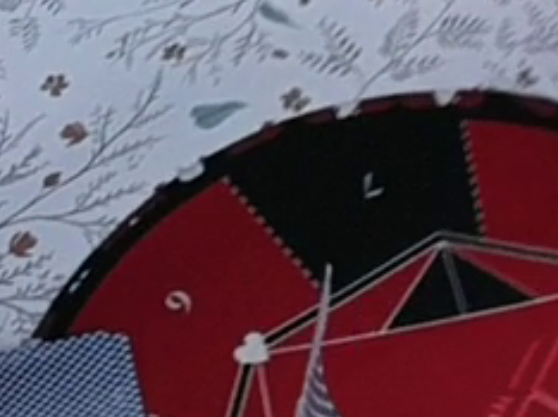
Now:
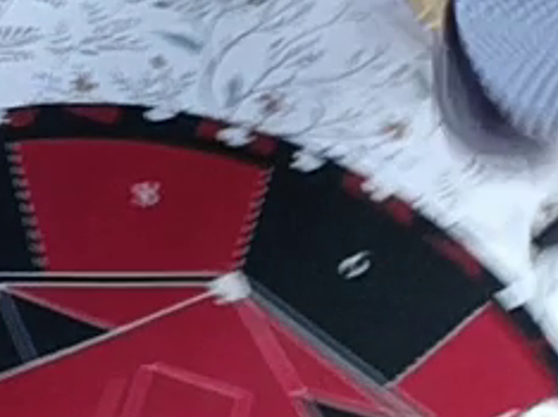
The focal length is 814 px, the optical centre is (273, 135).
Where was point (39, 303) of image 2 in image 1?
[475, 265]
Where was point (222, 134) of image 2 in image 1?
out of view
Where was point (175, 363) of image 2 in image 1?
out of view
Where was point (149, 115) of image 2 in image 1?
out of view
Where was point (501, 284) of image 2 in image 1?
out of view
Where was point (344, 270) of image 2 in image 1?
out of view
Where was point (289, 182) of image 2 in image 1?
out of view
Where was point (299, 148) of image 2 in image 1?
out of view
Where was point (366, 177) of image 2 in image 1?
out of view
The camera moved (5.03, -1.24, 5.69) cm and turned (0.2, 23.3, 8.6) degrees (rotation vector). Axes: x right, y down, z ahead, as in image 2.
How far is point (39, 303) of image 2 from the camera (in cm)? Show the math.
In image 1: (475, 265)
Lens distortion: too large to triangulate
Estimated depth ≈ 35.0 cm
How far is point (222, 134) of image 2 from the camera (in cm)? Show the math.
In image 1: out of view, so can't triangulate
Estimated depth ≈ 43.9 cm
